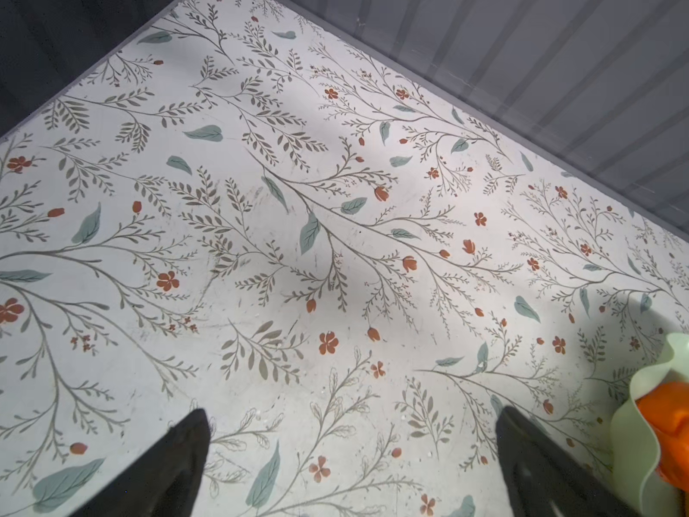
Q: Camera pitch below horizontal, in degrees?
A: approx. 64°
